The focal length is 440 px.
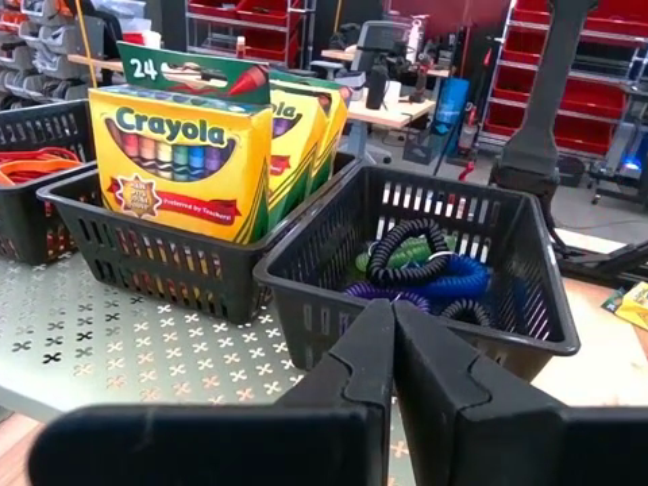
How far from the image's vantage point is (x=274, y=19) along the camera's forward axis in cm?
411.5

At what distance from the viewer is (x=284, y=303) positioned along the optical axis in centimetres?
16.4

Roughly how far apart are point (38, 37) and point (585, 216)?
3.520 m

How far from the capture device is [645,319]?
19.45 inches

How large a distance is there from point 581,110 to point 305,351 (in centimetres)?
404.7

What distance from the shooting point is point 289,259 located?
7.15 inches

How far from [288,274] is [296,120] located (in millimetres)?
109

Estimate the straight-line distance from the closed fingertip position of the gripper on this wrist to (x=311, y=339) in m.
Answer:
0.071

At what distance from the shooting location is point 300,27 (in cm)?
429.7

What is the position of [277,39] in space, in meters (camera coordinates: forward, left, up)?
(4.313, 0.450, 1.983)

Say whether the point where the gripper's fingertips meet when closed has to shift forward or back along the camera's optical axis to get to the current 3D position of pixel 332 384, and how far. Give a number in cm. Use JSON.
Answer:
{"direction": "back", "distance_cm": 4.4}

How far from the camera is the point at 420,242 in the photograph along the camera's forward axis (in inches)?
10.05

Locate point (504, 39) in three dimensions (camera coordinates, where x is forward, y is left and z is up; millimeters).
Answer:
(3329, -1410, 1590)

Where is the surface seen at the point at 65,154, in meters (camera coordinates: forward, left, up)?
(0.324, 0.184, 0.063)

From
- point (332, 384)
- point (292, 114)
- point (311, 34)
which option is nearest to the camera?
point (332, 384)

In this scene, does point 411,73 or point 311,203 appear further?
point 411,73

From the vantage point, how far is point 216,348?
7.77 inches

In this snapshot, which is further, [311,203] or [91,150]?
[91,150]

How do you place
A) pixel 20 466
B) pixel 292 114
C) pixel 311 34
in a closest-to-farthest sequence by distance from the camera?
pixel 292 114 < pixel 20 466 < pixel 311 34

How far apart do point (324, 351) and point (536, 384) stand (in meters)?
0.317

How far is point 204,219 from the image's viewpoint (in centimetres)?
20.1

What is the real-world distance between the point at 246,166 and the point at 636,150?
3.936 metres

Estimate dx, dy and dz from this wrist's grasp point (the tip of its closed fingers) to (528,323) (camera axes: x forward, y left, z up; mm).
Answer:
(69, -69, -14)

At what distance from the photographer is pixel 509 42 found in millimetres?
3435

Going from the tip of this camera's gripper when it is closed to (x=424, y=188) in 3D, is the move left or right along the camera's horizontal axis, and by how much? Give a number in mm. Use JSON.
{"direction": "right", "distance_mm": 47}

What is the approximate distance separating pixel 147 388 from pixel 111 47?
8.430 ft

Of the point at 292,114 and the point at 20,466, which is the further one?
the point at 20,466
